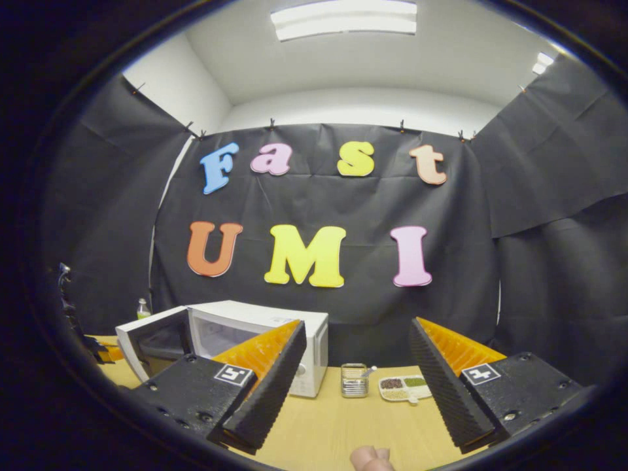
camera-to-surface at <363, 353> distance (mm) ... 792
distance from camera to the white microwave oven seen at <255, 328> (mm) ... 473
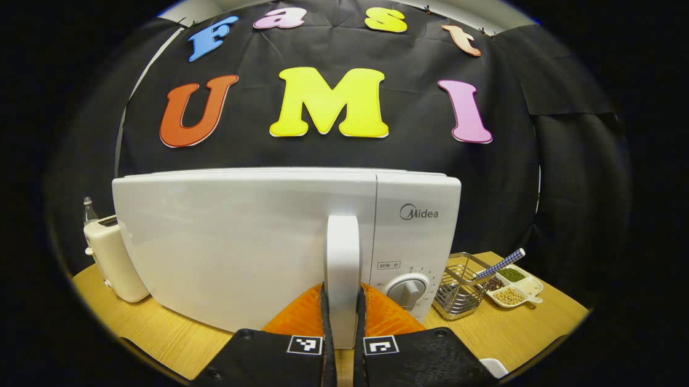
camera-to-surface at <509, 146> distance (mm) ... 595
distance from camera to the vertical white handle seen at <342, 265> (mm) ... 113
